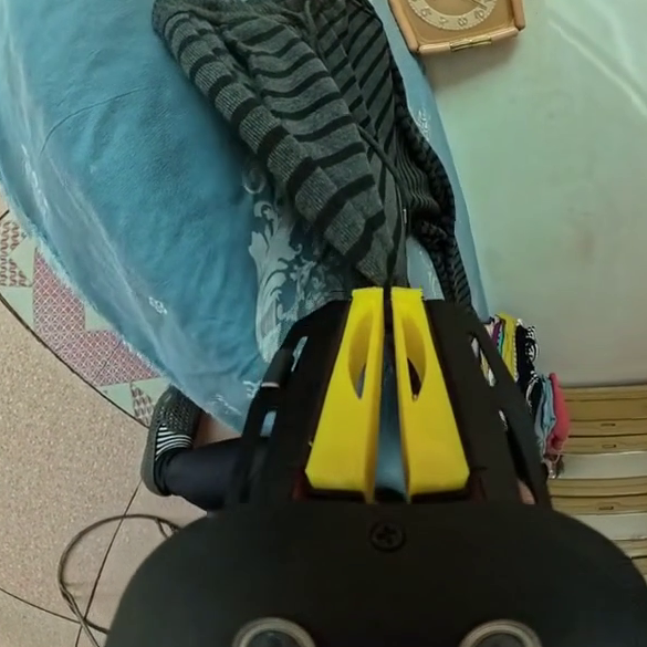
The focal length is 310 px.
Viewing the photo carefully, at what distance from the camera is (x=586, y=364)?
2132mm

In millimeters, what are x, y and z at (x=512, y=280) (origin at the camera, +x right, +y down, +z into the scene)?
(1323, -296, 1904)

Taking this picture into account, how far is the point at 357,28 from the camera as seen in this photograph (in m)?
0.587

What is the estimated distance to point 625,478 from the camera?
1.705 m

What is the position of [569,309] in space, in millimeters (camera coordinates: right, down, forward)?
(1809, -82, 1831)

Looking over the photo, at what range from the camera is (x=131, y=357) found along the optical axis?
4.019ft

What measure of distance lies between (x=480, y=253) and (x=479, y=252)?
0.49 inches

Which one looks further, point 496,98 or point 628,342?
point 628,342

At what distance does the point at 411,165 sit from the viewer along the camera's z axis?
983 mm

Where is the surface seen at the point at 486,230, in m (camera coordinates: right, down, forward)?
(1.013, -0.588, 1.722)

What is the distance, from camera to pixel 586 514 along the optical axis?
176.9 centimetres

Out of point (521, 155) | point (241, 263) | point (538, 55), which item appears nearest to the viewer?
point (241, 263)

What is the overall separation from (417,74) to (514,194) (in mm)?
888

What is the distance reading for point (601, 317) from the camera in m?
1.730

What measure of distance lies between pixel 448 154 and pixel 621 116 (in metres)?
0.978

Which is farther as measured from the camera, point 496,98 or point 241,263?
point 496,98

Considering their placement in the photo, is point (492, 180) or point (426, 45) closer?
point (426, 45)

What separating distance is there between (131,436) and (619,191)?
9.024 feet

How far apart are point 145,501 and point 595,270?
2888mm

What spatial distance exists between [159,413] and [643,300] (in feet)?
9.867

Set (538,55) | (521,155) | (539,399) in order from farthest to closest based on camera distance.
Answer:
(539,399)
(521,155)
(538,55)

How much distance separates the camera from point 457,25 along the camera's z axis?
2.930ft

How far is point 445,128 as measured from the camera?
1.382 meters
